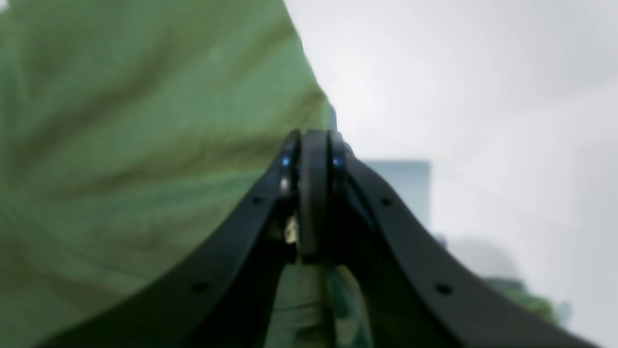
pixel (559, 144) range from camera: 4.5 inches
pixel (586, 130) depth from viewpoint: 4.4 inches
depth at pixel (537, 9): 4.4 inches
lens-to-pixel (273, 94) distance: 5.1 inches
